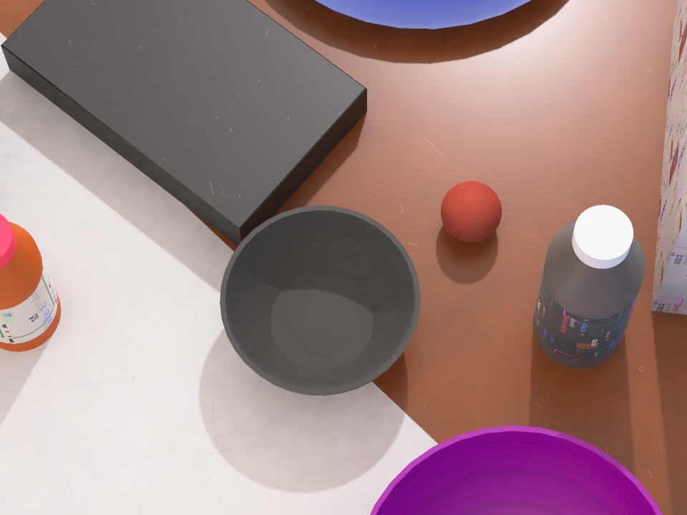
Quick check: width of the bowl at <320, 300> (centimeters)? Use a full sentence. The breadth of the bowl at <320, 300> is about 11 cm.
I'm about to grab the ball. How wide is it (centimeters)? Use a full sentence. The ball is approximately 3 cm in width.
Estimate the distance from the camera to the ball. [centimeters] Use a full sentence. Looking through the camera, the ball is about 121 cm away.
